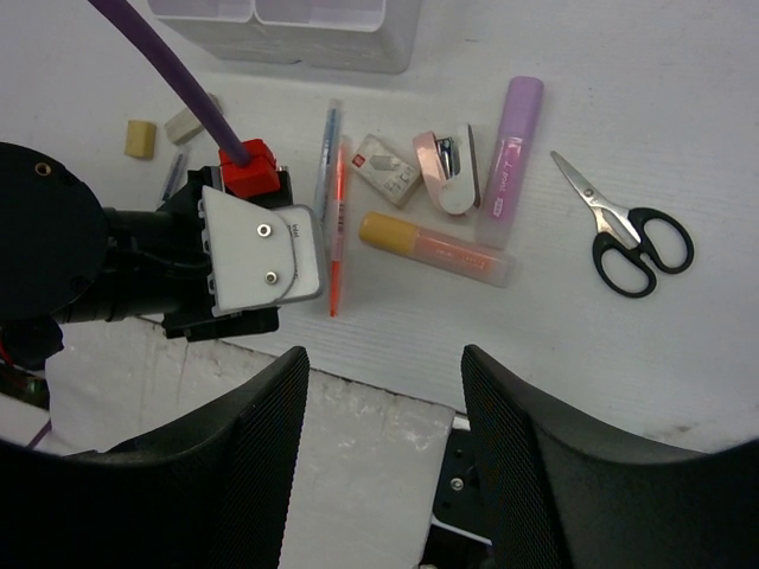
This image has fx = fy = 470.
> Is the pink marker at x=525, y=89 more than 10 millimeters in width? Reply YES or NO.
YES
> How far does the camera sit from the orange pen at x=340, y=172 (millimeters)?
Approximately 369 millimeters.
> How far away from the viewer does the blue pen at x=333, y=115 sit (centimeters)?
The camera is 37.2 centimeters from the blue pen at x=333, y=115.
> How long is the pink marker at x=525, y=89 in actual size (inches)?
Looks like 4.6 inches.
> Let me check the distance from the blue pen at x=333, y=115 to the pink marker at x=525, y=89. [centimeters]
Estimated: 14.9 centimeters.
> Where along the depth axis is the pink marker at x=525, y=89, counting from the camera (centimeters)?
Looks like 31.5 centimeters.
